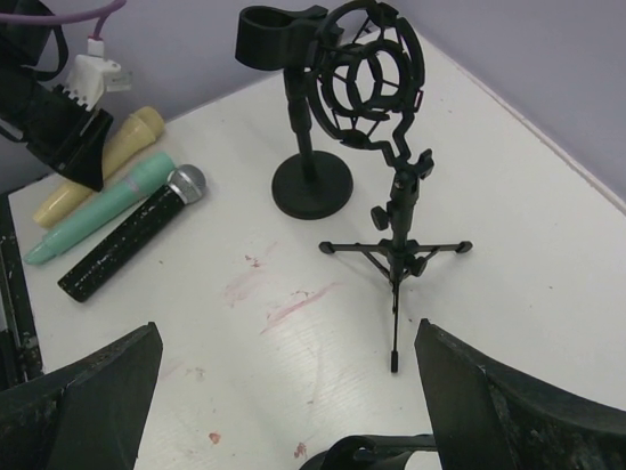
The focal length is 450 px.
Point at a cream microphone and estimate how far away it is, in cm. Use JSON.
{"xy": [141, 128], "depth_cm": 65.1}
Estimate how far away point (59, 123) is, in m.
0.530
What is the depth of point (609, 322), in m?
0.478
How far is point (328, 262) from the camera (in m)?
0.554
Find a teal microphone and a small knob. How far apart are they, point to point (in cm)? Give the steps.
Teal microphone: pixel (147, 177), depth ≈ 60.3 cm
Small knob: pixel (380, 219), depth ≈ 39.2 cm
Difference across the image ≈ 29.1 cm
Depth difference = 60.3 - 39.2 = 21.1 cm
Straight-line distance = √(difference across the image² + depth difference²) = √(29.1² + 21.1²) = 35.9 cm
